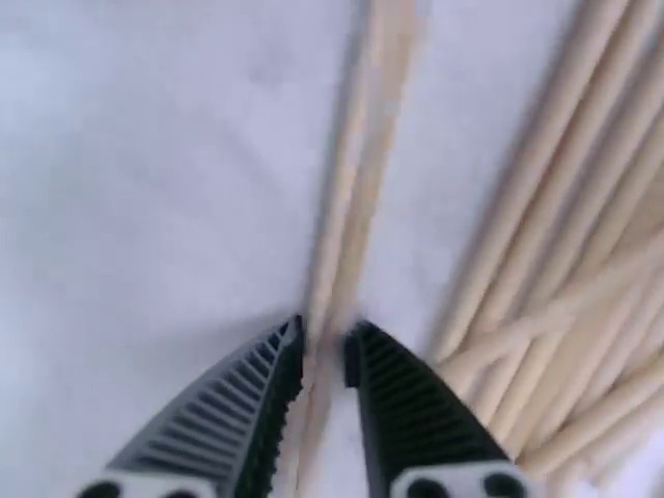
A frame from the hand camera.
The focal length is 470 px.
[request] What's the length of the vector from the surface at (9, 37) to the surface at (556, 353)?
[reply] 166 millimetres
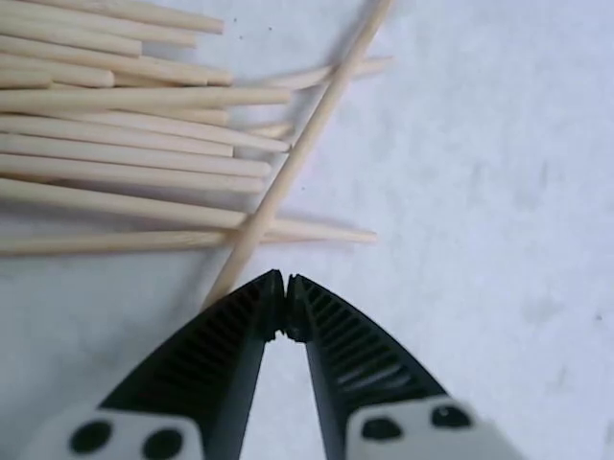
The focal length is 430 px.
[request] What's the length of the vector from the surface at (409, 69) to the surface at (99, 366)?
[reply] 152 millimetres
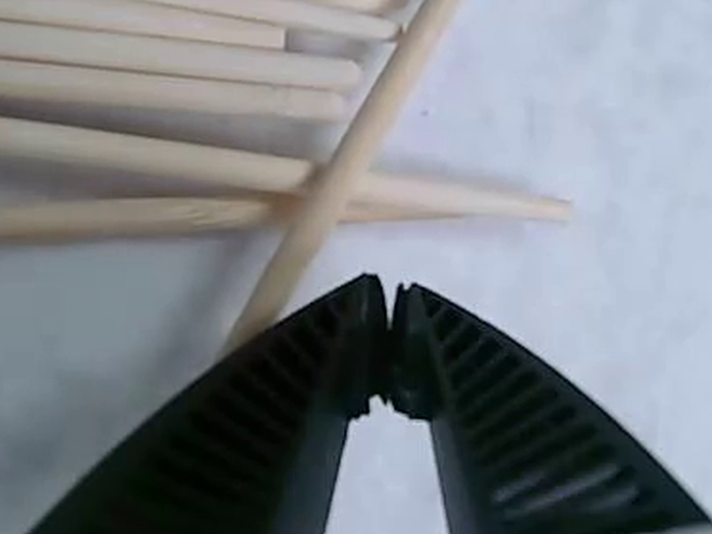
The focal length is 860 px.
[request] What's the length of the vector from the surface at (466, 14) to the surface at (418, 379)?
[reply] 77 millimetres
